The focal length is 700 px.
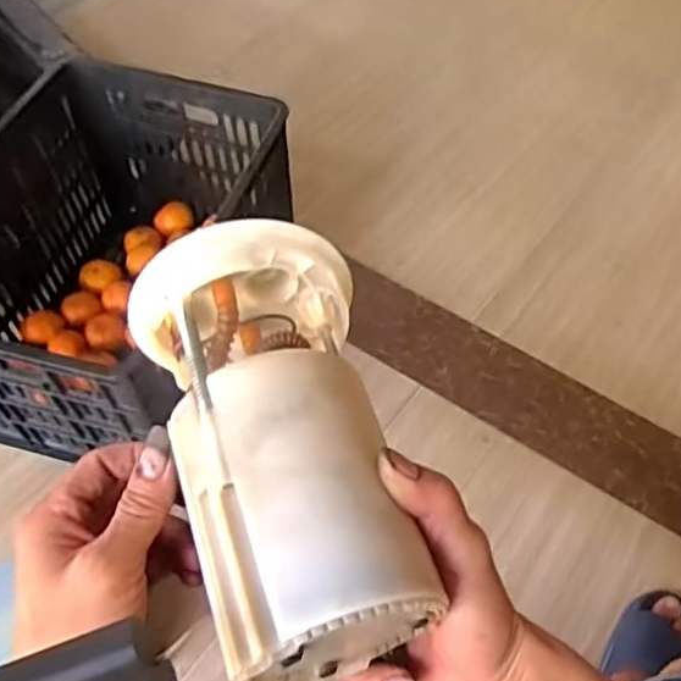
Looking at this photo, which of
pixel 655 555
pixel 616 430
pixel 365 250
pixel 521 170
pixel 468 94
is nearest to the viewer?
pixel 655 555

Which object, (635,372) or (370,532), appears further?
(635,372)

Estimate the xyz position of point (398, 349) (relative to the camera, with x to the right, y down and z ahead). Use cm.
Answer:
(9.2, 1.6, 107.9)

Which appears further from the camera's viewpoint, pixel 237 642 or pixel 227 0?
pixel 227 0

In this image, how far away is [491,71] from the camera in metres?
1.53

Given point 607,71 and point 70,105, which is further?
point 607,71

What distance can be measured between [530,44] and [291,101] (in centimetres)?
57.6

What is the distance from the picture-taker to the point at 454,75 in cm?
151.4

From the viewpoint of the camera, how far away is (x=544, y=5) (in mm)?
1720

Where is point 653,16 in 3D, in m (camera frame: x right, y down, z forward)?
(0.711, -0.727, 1.593)

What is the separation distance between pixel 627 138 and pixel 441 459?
2.647ft

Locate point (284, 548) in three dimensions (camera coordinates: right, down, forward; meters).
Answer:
(-0.021, 0.082, 0.269)

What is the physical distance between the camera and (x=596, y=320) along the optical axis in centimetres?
110.5

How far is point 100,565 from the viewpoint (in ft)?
1.04

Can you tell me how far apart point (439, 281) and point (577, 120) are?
512mm

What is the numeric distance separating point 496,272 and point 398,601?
0.97 metres

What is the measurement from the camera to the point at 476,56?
1.57 meters

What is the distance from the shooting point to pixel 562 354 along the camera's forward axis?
1.08 metres

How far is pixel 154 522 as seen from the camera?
0.34 meters

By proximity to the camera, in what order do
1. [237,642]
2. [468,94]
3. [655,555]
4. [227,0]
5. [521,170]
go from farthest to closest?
[227,0] > [468,94] > [521,170] > [655,555] > [237,642]

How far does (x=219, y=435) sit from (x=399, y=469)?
0.260 ft

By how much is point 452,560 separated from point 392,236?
3.158ft

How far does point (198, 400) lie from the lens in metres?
0.32
